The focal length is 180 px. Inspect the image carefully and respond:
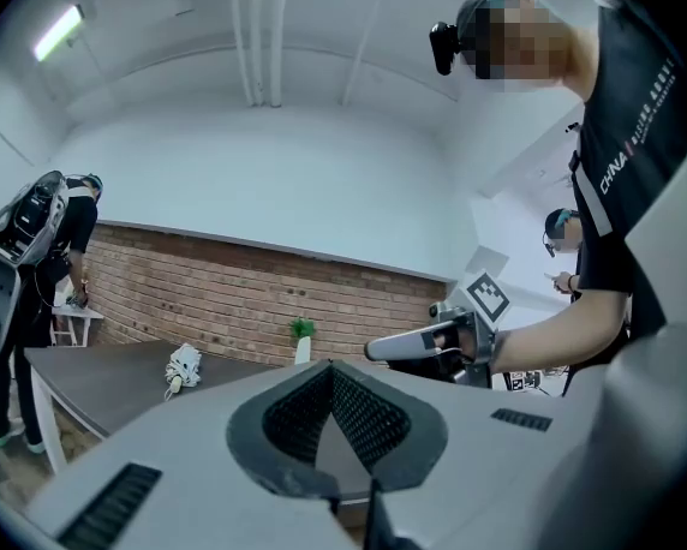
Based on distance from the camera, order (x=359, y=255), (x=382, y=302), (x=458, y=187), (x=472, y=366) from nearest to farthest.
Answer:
(x=472, y=366) → (x=359, y=255) → (x=382, y=302) → (x=458, y=187)

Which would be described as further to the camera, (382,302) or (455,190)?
(455,190)

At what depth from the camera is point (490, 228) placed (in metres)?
1.177

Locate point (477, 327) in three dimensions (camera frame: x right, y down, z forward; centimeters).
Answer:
(14.9, 5.8, 17.3)

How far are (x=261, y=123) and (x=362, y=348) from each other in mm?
1951

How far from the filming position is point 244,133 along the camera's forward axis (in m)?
1.122

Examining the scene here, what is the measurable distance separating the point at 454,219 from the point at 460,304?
144.6 centimetres

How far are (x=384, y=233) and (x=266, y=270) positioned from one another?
804 millimetres

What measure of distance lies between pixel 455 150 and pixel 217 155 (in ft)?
6.892

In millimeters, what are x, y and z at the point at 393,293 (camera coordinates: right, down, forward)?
(348, 129, 1241)

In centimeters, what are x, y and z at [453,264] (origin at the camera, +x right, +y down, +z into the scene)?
(84.0, -7.7, 127.8)

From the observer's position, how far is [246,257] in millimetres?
1045

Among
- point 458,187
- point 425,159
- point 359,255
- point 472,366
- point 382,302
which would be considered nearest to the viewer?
point 472,366

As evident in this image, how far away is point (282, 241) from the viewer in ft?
3.243

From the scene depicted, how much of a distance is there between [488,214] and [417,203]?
60.2cm

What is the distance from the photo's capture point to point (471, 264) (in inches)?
46.55

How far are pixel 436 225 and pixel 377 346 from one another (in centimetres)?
142.4

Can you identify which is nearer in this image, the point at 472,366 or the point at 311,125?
the point at 472,366

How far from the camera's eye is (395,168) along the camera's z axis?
54.43 inches

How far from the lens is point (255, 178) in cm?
104.9

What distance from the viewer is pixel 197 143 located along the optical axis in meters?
1.005

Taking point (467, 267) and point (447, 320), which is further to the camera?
point (467, 267)

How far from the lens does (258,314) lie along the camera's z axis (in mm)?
986
